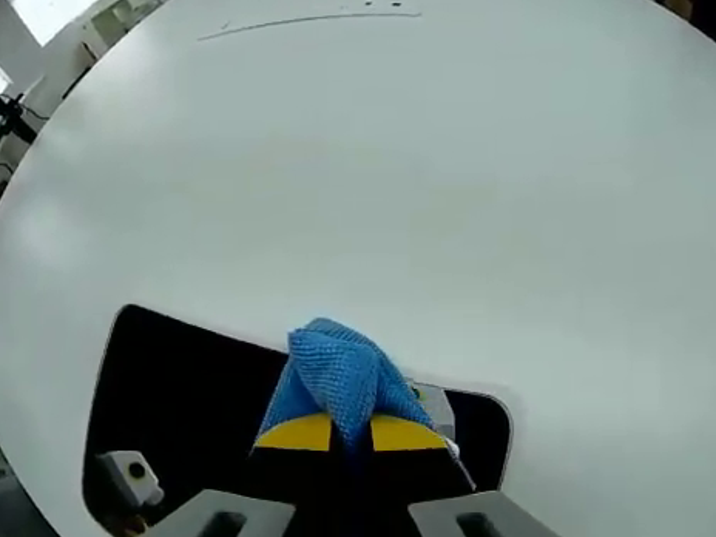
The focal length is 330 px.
**Pick the nearer of the blue cloth at (343, 374) and the spot at (159, 182).**
From the camera's viewpoint, the closer of the blue cloth at (343, 374) and the spot at (159, 182) is the blue cloth at (343, 374).

**the depth at the spot at (176, 17), in mm?**
The distance from the camera to the spot at (176, 17) is 422 millimetres.

**For the log: distance between the blue cloth at (343, 374) and the spot at (349, 391), in mm?**
The estimated distance from the spot at (349, 391) to the blue cloth at (343, 374) is 5 millimetres.

**What depth does the camera see the spot at (77, 278) at, in mm?**
From the viewpoint of this photo, the spot at (77, 278) is 185 millimetres away.

**In this picture, how far from the camera is the spot at (354, 27), in mm?**
The camera sees the spot at (354, 27) at a depth of 267 millimetres.

